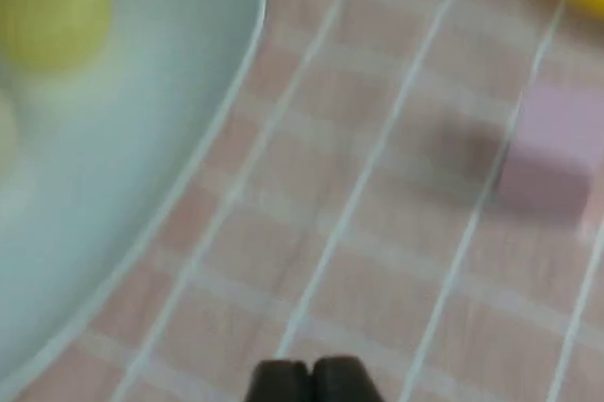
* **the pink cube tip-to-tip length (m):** 0.05
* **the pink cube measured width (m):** 0.03
